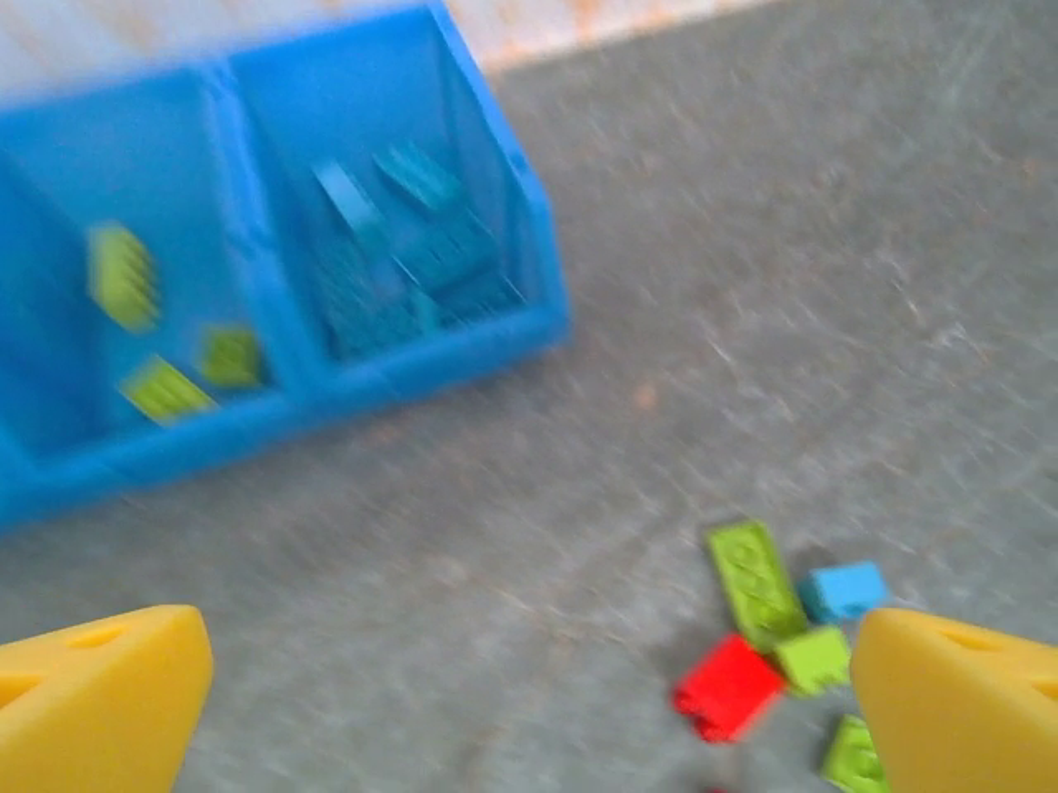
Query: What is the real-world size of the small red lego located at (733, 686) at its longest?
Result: 4.6 cm
